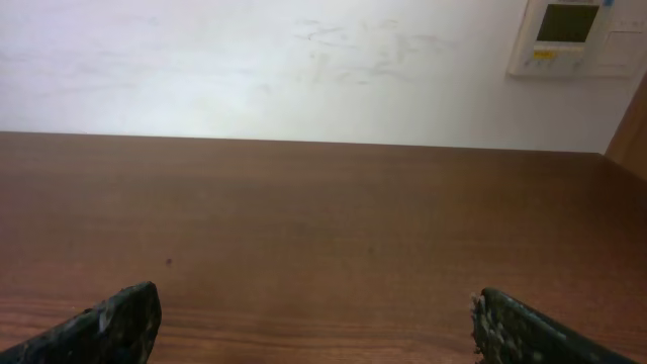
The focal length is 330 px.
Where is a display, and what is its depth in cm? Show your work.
Pixel: (574, 36)
Edges: (541, 22), (592, 24)
Size in the image = √((592 - 541)² + (24 - 22)²) = 51 px
Actual size ≈ 8.0 cm
Distance from the camera = focal length · actual size / size in the image = 330 · 8.0 / 51 = 51.8 cm
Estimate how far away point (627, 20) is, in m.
0.516
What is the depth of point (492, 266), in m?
0.351
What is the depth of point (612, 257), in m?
0.373
